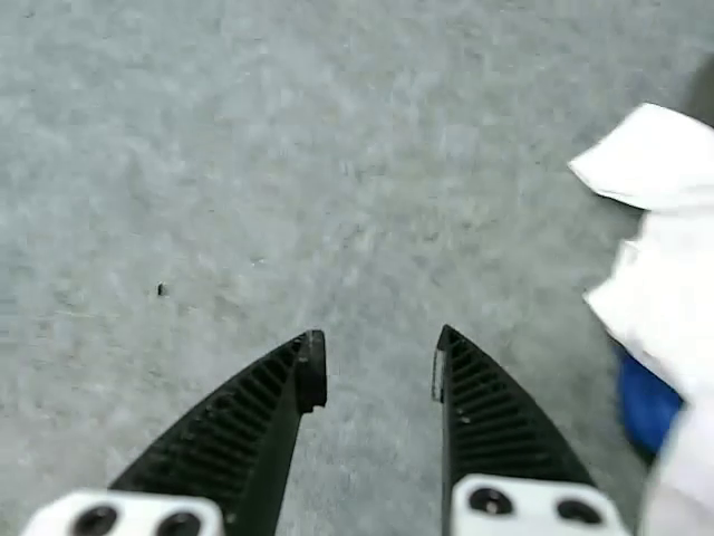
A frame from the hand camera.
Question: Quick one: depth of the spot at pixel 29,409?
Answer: 9.7 in

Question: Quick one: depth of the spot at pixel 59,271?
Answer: 10.4 in

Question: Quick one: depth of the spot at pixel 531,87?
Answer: 10.9 in

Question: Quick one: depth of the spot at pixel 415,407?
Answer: 9.0 in

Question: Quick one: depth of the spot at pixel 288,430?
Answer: 4.3 in

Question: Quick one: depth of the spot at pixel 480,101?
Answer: 10.9 in

